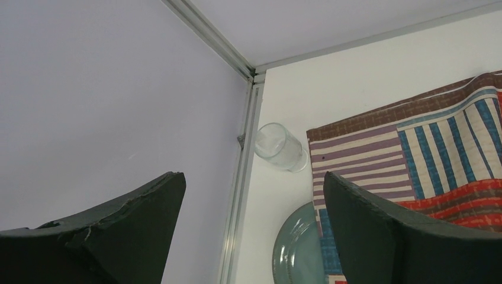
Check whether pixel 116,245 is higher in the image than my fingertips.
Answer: No.
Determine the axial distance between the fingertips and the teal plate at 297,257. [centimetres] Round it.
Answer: About 5 centimetres along the axis.
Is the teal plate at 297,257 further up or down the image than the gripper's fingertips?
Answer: The teal plate at 297,257 is further down in the image.
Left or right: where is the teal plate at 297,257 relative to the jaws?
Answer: Looks like right.
